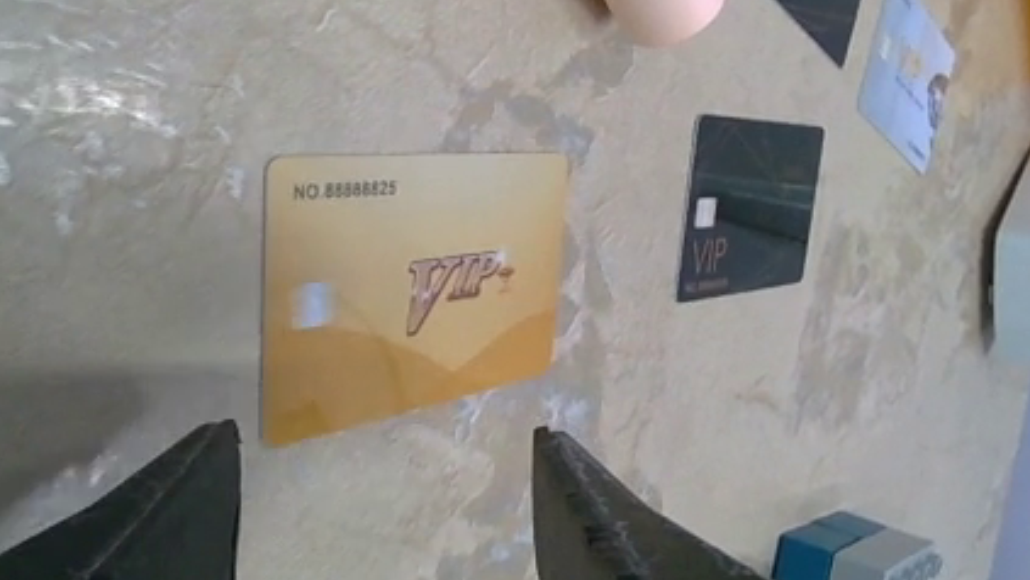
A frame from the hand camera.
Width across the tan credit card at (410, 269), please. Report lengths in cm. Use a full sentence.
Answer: For the tan credit card at (410, 269), the width is 5.3 cm.
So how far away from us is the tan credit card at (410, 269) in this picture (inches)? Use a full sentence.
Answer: In camera coordinates, the tan credit card at (410, 269) has a depth of 7.6 in.
